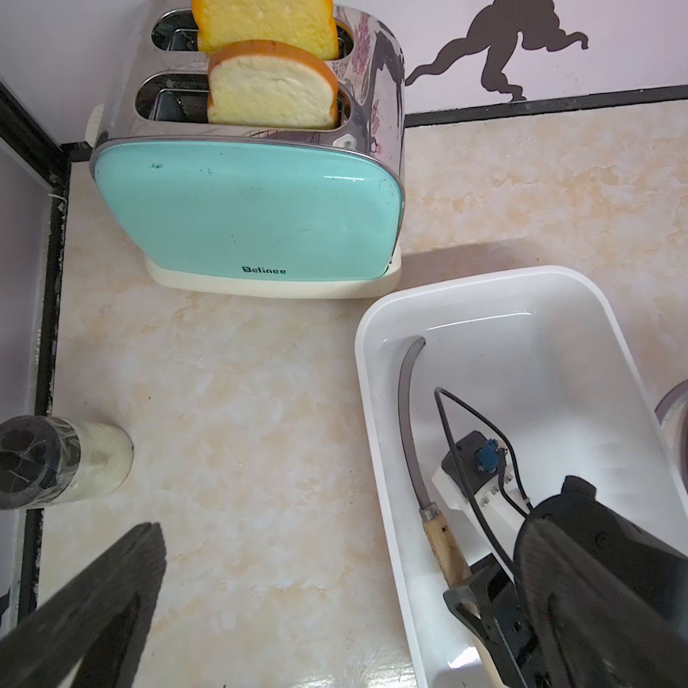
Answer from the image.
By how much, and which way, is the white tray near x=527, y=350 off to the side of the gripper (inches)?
Right by 8 inches.
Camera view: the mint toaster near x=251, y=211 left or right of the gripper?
Left.
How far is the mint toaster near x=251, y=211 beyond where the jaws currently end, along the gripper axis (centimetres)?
About 23 centimetres.
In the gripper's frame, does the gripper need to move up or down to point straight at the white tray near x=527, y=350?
Down.
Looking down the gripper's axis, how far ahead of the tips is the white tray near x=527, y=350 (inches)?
About 12 inches.
